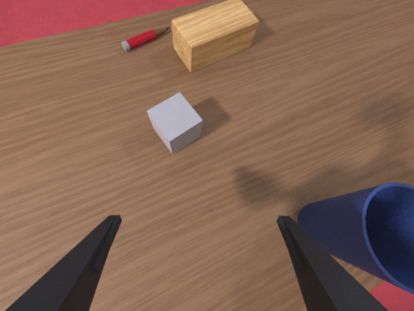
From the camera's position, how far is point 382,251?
185 millimetres

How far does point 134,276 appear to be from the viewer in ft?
0.655

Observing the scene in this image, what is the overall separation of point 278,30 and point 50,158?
0.444m

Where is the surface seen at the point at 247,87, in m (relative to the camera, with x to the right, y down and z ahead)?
(0.068, -0.116, 0.299)

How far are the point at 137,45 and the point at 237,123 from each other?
214mm

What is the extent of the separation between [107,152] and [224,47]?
24.4cm

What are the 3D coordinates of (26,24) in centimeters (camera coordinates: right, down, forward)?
(-124.0, -89.3, 117.5)

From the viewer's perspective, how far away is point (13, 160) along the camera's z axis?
8.74 inches

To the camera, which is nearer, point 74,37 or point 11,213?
point 11,213

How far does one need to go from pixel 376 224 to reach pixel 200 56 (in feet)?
1.034

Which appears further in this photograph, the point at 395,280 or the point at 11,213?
the point at 11,213

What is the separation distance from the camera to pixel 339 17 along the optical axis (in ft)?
1.249

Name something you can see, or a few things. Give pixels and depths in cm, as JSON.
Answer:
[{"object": "block", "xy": [176, 122], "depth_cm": 21.1}, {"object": "cup", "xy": [383, 228], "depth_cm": 19.3}, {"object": "marker", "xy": [142, 38], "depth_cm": 29.0}]

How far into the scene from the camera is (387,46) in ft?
1.212

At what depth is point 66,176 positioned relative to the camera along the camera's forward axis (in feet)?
0.733

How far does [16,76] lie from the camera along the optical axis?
25.8 cm

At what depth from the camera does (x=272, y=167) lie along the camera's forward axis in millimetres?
260

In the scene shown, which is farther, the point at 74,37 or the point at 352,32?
the point at 352,32
